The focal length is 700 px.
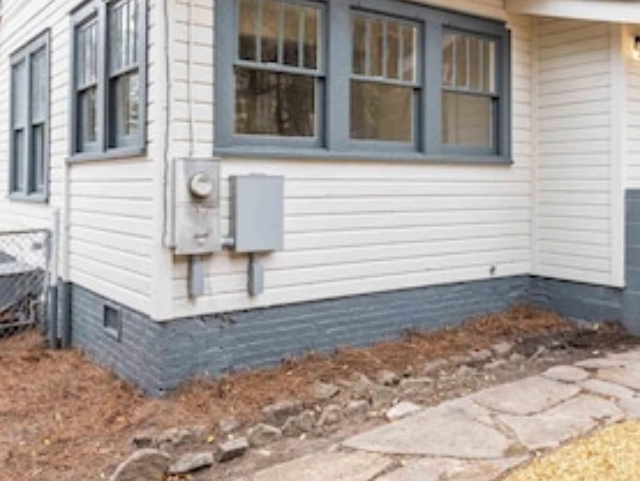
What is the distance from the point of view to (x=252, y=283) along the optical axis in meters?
4.63

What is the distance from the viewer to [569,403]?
403 cm

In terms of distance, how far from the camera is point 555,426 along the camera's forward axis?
3691 millimetres

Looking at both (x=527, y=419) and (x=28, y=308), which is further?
(x=28, y=308)

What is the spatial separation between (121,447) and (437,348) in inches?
89.9

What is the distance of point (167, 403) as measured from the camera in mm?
4385

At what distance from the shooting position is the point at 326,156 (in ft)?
15.8

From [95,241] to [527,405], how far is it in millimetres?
3288

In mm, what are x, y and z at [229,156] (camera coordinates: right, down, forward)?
(-556, -549, 4473)

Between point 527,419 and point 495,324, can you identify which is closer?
point 527,419

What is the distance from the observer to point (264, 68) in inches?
180

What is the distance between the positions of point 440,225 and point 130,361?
2.43m

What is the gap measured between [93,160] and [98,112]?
1.19 ft

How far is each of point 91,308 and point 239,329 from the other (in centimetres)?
154

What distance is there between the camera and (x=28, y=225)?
7.60 metres

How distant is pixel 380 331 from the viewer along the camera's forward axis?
5.29 metres

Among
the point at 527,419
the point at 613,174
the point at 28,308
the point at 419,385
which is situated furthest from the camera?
the point at 28,308

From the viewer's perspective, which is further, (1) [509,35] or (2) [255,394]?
(1) [509,35]

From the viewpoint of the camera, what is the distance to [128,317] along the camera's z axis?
194 inches

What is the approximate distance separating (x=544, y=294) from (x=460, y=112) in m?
1.79

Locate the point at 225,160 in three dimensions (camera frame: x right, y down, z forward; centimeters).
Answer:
(-58, -52, 447)

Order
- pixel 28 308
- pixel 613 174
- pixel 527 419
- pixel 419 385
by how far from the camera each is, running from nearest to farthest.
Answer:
pixel 527 419
pixel 419 385
pixel 613 174
pixel 28 308

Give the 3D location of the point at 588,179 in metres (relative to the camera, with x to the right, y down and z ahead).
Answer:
(2.23, -0.51, 5.58)
